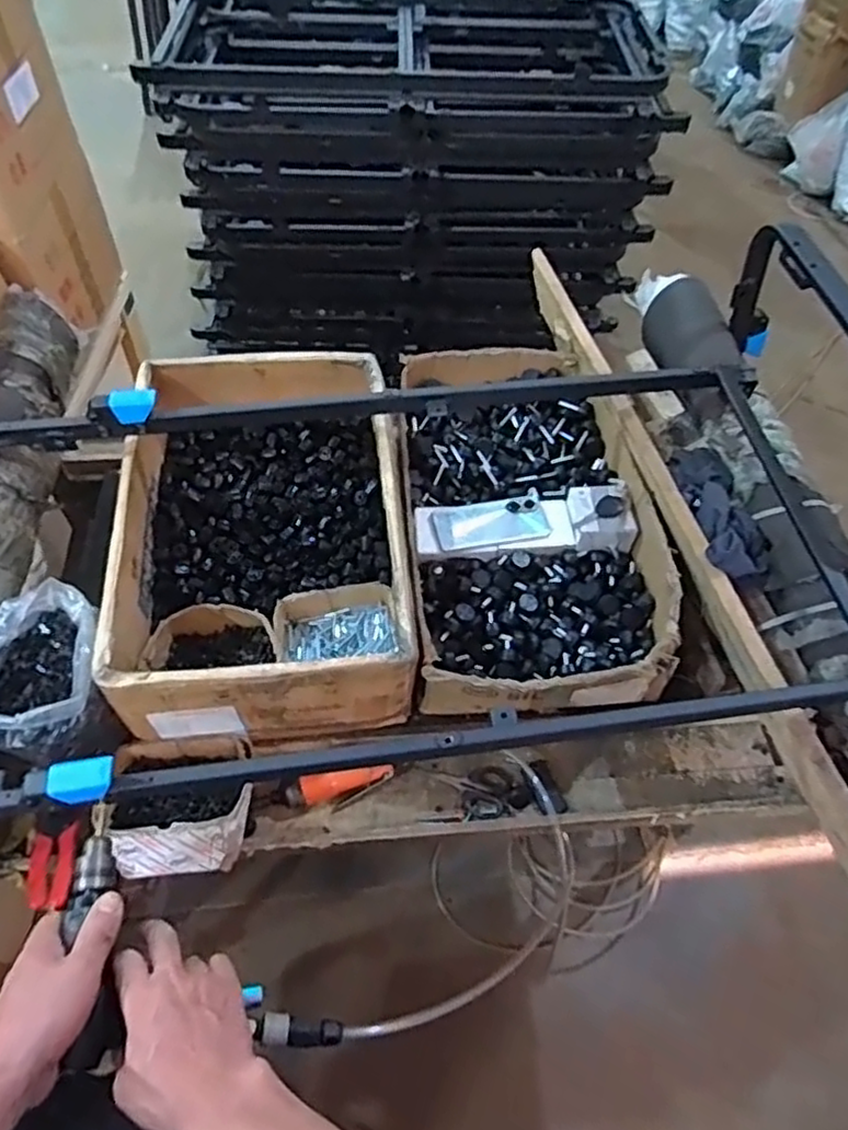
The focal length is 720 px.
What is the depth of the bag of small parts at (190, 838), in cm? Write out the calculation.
Opposite edges: (112, 854), (249, 807)
Actual span ≈ 16.6 cm
Span in the image = sqrt((249 - 112)^2 + (854 - 807)^2) = 145 px
Distance from the camera = focal length * actual span / span in the image = 720 * 16.6 / 145 = 82.4 cm
